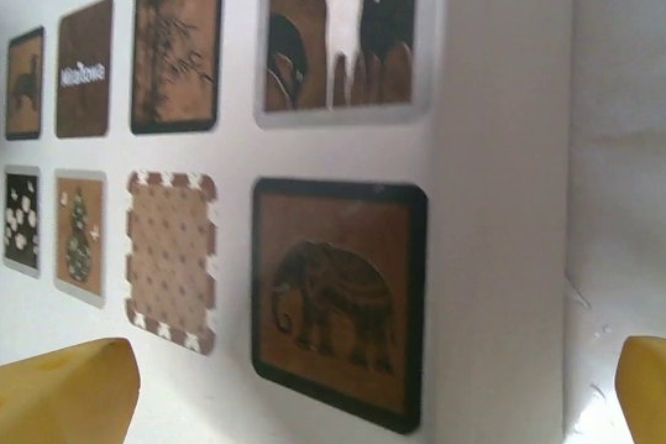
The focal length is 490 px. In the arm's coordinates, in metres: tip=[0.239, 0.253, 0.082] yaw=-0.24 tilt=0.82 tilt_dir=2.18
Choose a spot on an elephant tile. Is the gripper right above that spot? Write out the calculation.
Elephant tile: at (337, 297)
Where the gripper would land: (377, 362)
Gap right in the picture ≈ 0.003 m
Gap up in the picture ≈ 0.015 m
Picture right, in the arm's axes = (cos(yaw), sin(yaw)) = (cos(-0.24), sin(-0.24)) = (0.971, -0.238)
Picture up, in the arm's axes = (-sin(yaw), cos(yaw)) = (0.238, 0.971)
Move = gap right × picture right + gap up × picture up = 0.003 × (0.971, -0.238) + 0.015 × (0.238, 0.971) = (0.006, 0.014) m
New position = tip + move = (0.239, 0.253) + (0.006, 0.014) = (0.245, 0.267) m
Distance to move = √(0.006² + 0.014²) = 0.015 m
Lined up (within 0.02 m)? 0.015 < 0.02, so yes
